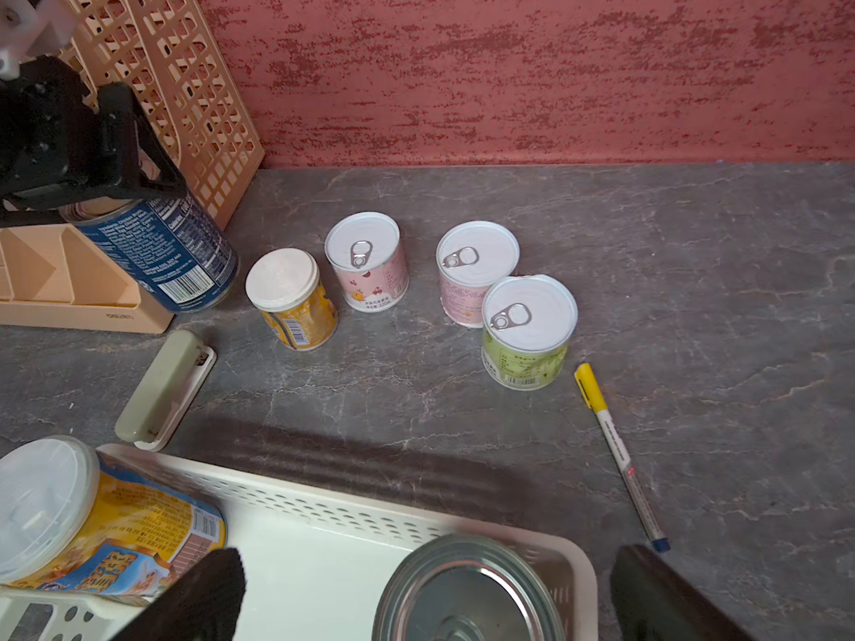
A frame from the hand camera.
Question: How far must the arm move sideways so the gripper is aligned with the metal-topped can near (468, 625) (millimetres)?
Answer: 21 mm right.

Question: Work out whether, in its camera frame, the gripper shifts up or down to point straight at the metal-topped can near (468, 625).
Answer: Down.

Question: How much reach is still needed along the approach axis to get level with the metal-topped can near (468, 625) (millimetres)?
Answer: 47 mm.

